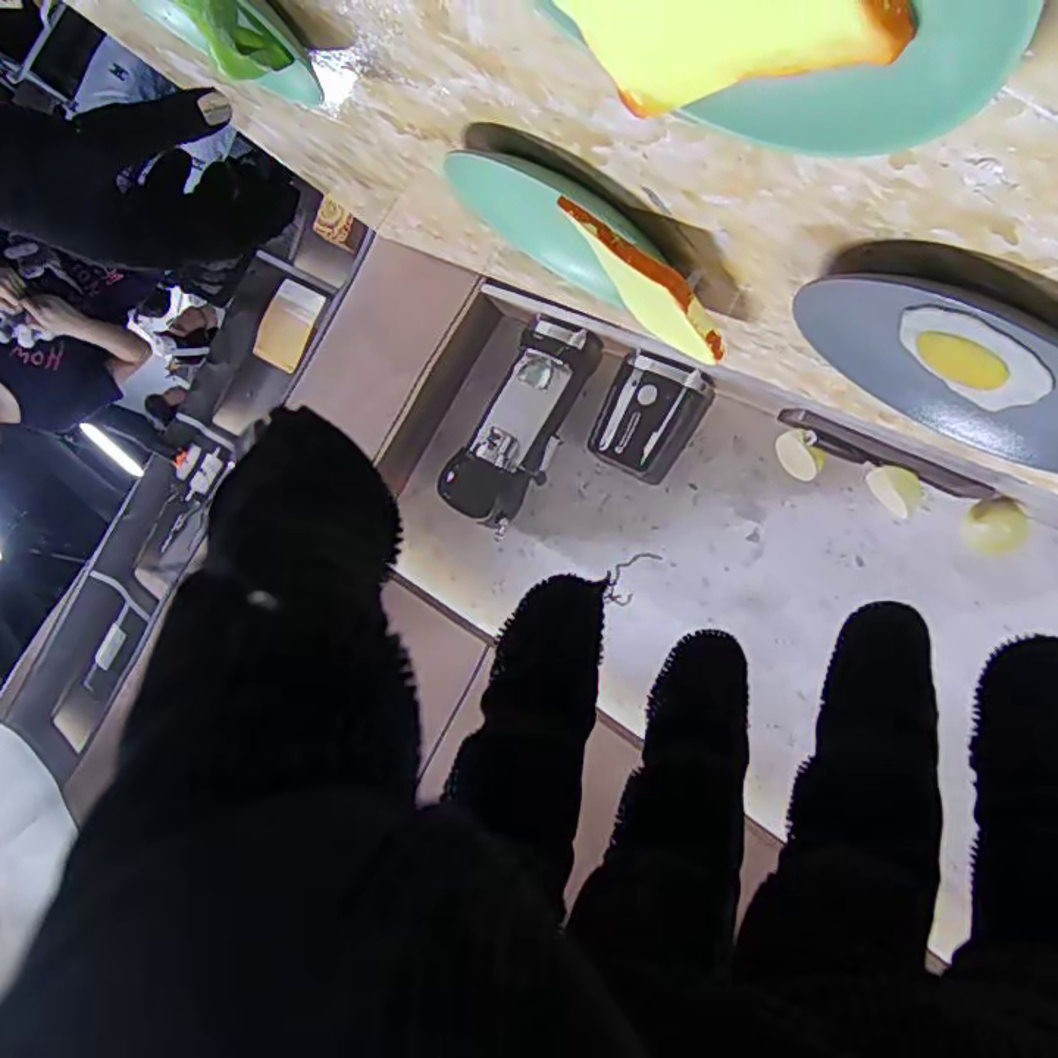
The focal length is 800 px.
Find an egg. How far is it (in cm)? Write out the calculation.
Position in the image: (973, 357)
Edges: (901, 316), (1040, 399)
Size in the image = sqrt((1040 - 901)^2 + (399 - 316)^2) = 162 px
Real size: about 7.8 cm
Distance = focal length * real size / size in the image = 800 * 7.8 / 162 = 38.5 cm
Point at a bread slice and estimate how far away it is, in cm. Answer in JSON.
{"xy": [673, 46], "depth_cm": 24.2}
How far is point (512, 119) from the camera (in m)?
0.428
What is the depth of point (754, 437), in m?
0.700
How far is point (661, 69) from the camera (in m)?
0.253
